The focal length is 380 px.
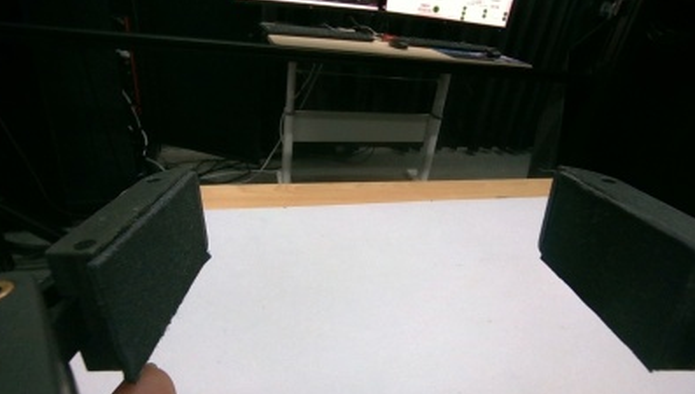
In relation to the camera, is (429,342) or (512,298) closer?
(429,342)

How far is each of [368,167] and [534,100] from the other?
1406 millimetres

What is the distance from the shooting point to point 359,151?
266.9 centimetres

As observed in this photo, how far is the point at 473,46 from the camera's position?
168.8 cm

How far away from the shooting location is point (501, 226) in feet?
1.63

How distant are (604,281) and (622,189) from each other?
0.070ft

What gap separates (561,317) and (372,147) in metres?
2.44

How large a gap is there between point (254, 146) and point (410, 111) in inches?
40.64

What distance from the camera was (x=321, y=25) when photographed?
1.81m

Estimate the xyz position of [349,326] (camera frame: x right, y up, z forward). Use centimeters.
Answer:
(0.1, -10.8, 31.5)

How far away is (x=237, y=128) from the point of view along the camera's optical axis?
2.16m

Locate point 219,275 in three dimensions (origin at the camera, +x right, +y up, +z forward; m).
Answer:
(-0.119, -0.073, 0.351)

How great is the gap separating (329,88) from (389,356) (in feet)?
7.13

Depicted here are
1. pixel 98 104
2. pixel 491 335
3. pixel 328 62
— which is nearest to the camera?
pixel 491 335

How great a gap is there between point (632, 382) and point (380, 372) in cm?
20.1

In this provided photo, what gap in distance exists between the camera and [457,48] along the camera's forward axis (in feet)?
5.40

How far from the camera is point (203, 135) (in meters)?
2.19

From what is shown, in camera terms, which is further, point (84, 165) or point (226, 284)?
point (84, 165)

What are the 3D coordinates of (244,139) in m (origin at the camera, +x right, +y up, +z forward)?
(-0.595, 0.332, 2.188)

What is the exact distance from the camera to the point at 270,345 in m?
0.29

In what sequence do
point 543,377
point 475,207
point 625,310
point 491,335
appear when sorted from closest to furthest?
point 625,310 → point 543,377 → point 491,335 → point 475,207

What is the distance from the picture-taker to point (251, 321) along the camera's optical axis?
0.31 m

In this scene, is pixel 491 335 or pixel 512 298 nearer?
pixel 491 335
